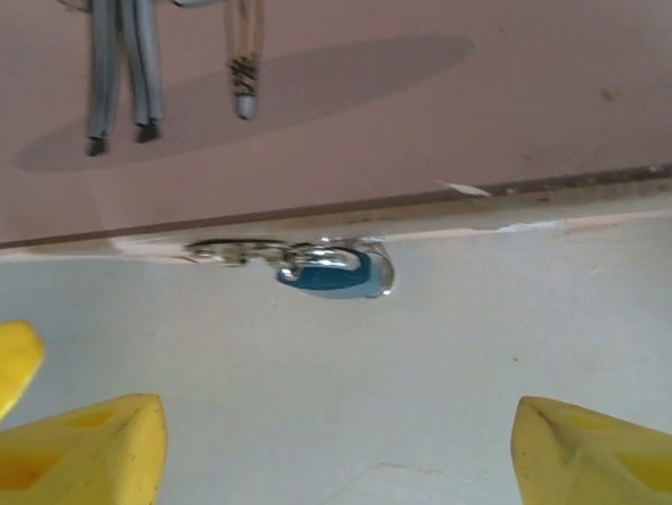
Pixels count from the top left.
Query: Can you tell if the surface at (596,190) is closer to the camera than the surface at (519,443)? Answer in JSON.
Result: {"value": true}
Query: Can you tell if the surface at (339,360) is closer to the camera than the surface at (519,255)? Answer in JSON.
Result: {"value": false}
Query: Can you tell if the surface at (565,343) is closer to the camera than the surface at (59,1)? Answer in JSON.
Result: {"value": false}
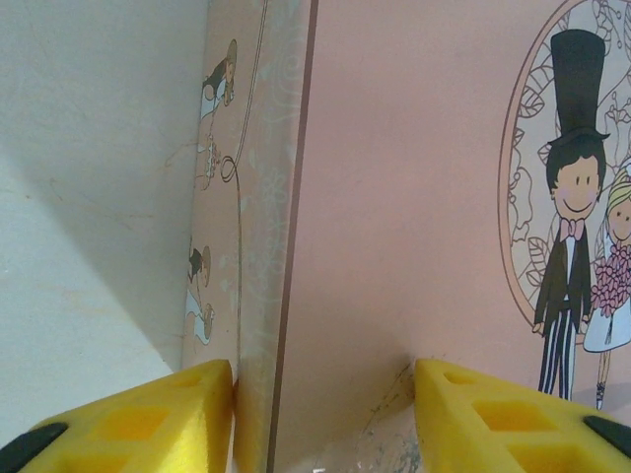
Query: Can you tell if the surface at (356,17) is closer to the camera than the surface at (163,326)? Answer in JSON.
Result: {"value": true}
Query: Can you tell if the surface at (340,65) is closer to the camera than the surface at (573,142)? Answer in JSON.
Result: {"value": true}
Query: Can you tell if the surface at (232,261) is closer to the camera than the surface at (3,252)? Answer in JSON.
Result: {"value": true}
